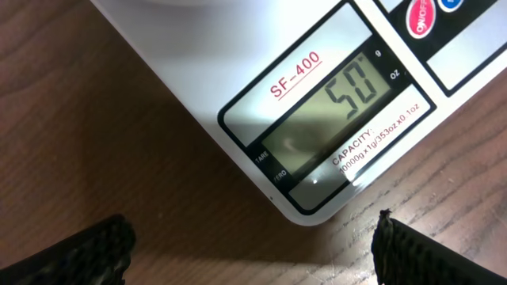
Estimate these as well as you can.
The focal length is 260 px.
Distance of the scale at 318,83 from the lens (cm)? 9.9 centimetres.
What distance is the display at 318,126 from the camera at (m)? Its depth is about 0.101 metres.
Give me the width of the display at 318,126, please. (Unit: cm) The display at 318,126: about 2.1 centimetres.
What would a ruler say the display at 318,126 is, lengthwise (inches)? Estimated 2.0 inches.
